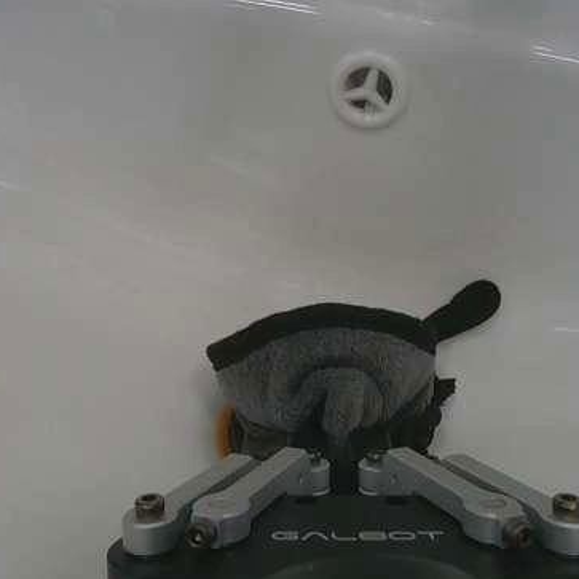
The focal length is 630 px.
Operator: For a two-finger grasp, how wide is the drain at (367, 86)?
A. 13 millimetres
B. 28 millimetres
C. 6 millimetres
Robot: B
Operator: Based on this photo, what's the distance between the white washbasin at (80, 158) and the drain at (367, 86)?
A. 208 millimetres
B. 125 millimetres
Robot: B
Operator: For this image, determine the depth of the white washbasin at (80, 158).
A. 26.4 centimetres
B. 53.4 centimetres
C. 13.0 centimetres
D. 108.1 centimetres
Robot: A
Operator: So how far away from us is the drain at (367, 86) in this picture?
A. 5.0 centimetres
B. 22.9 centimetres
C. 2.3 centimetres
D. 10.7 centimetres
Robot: B
